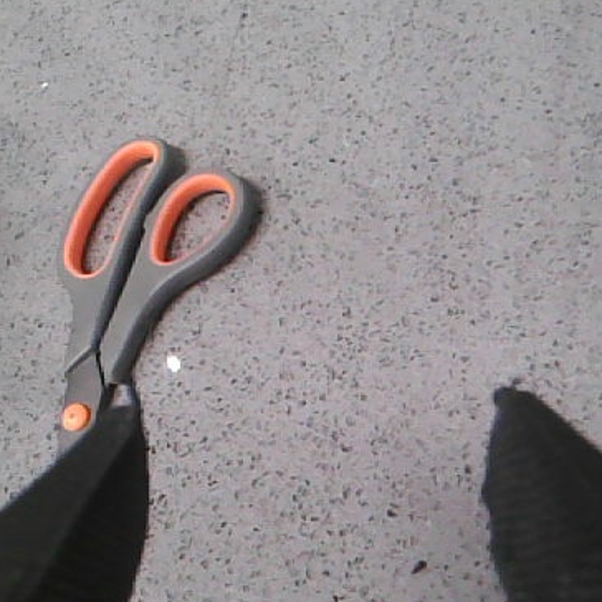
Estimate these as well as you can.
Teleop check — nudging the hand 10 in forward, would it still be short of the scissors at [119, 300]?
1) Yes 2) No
2)
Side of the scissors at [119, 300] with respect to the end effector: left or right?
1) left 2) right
1)
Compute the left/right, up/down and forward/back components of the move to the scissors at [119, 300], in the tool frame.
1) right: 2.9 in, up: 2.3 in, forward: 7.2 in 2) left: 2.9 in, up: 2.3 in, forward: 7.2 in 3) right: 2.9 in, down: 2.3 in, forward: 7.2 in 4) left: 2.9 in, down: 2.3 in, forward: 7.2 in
4)
